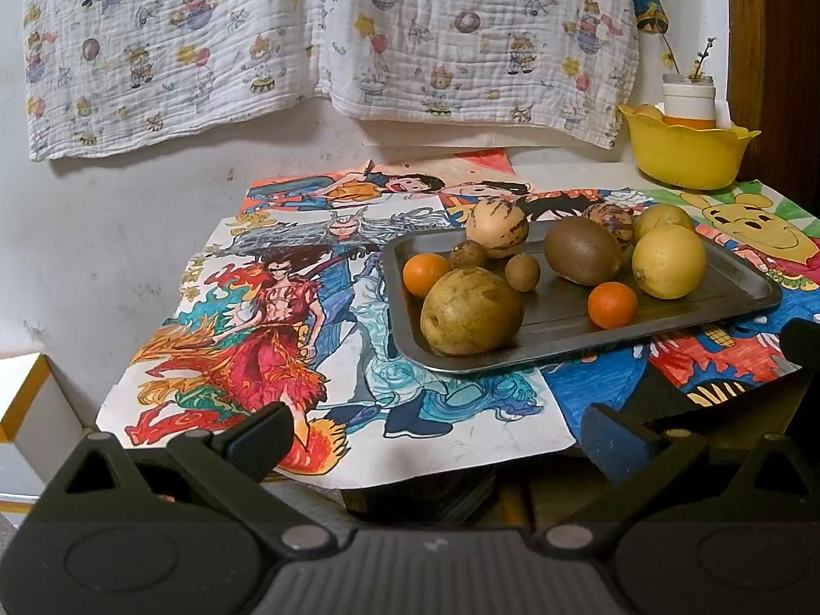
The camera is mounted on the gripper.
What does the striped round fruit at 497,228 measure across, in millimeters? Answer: 53 millimeters
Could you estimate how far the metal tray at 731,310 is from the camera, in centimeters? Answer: 26.7 centimeters
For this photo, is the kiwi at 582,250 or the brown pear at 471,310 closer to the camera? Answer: the brown pear
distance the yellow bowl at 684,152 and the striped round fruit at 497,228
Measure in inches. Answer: 13.8 inches
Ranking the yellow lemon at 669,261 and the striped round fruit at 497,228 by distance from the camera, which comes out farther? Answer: the striped round fruit
